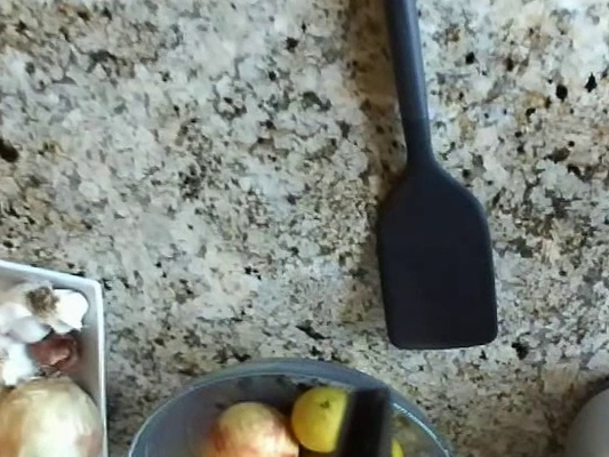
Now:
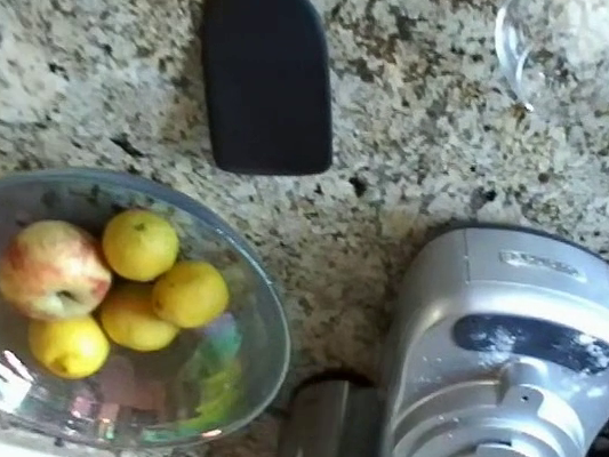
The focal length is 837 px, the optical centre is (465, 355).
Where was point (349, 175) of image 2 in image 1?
[511, 340]
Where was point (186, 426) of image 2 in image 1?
out of view
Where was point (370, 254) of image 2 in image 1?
[533, 410]
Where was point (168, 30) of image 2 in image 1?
[347, 230]
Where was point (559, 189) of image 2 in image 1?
out of view
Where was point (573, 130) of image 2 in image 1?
out of view
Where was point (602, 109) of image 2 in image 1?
out of view
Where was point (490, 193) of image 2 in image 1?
out of view
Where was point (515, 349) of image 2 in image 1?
out of view
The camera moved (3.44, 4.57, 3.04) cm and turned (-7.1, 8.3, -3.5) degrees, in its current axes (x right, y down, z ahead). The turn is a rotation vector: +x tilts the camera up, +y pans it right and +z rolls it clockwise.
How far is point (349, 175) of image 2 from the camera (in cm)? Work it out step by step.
Same point in image 1: (511, 340)
Lens distortion: small
Without the rotation = (511, 340) rotated by (7.1, -8.3, 3.5) degrees = (393, 234)
Disparity in y = 234 − 175 = 59 px
Pixels from centre = 234 − 355 = -121 px
Depth = (focal length × move down − pixels from centre × move ahead) / disparity = (837 × 4.57 − (-121) × 3.04) / 59 = (3825.09 − (-367.84)) / 59 = 4192.93 / 59 = 71.1 cm
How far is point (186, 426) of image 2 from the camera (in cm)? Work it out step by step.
Same point in image 1: out of view, so can't triangulate
Depth by eye ≈ 73.9 cm
